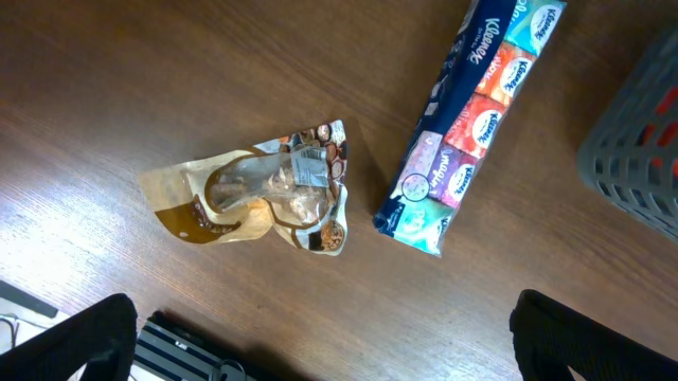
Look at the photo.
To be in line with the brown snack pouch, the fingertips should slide 7.6 cm to the left.
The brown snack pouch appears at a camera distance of 35.7 cm.
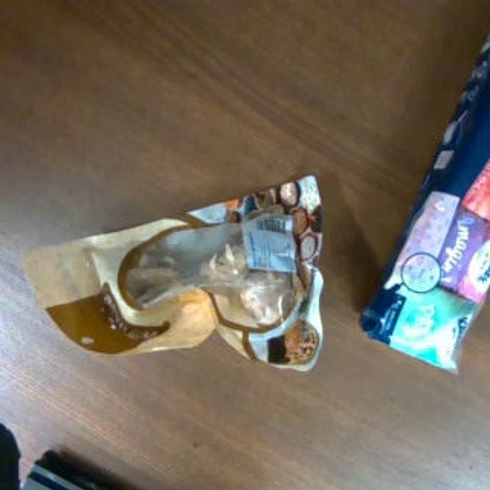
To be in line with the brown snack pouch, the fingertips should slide 7.5 cm to the left.
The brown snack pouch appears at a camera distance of 35.7 cm.
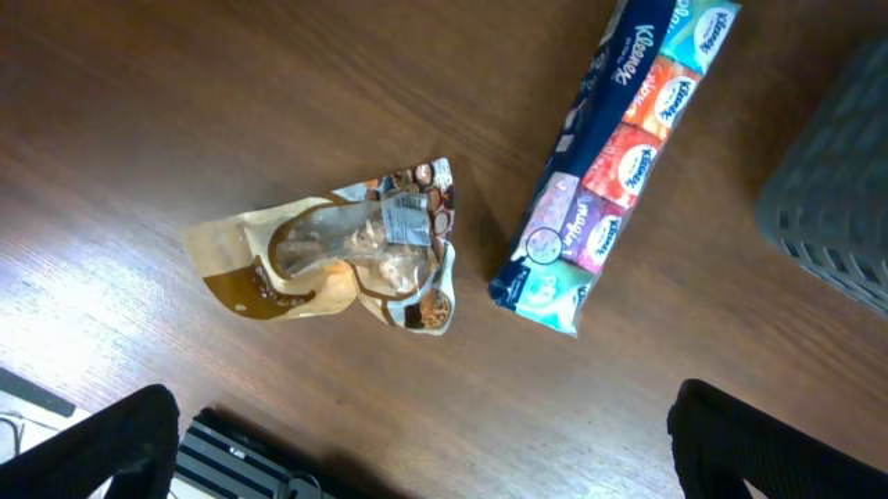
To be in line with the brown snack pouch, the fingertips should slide 10.4 cm to the left.
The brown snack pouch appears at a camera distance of 36.1 cm.
